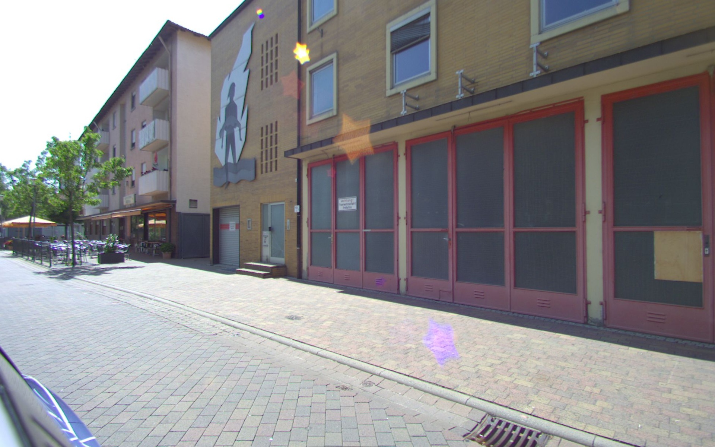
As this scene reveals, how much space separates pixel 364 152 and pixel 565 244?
501cm

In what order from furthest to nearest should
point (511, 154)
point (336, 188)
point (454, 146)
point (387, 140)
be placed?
point (336, 188) > point (387, 140) > point (454, 146) > point (511, 154)

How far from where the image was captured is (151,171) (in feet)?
78.8

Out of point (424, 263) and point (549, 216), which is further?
point (424, 263)

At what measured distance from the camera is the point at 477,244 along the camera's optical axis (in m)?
7.12

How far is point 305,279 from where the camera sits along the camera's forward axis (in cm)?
1117

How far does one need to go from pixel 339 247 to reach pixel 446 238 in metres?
3.34

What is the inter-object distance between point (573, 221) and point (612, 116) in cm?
161

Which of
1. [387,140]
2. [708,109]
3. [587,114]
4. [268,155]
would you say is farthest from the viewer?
[268,155]

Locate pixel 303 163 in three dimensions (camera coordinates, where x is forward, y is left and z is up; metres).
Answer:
(11.32, 1.49, 1.74)

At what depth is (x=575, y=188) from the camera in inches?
232

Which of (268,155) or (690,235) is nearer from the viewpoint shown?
(690,235)

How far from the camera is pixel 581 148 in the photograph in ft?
19.1

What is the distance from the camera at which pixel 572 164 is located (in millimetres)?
5889

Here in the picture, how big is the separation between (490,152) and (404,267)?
3.03 m

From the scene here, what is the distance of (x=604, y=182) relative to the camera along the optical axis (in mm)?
5590

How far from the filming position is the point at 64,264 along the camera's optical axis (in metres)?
16.9

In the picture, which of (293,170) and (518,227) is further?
(293,170)

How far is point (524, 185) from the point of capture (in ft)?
21.3

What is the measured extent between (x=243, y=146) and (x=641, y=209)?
12509 mm

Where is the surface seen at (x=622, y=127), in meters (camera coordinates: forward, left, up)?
(5.45, -3.96, 1.34)

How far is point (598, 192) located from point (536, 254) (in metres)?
1.34

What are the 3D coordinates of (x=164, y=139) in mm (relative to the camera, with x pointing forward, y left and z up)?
(20965, 10568, 4510)
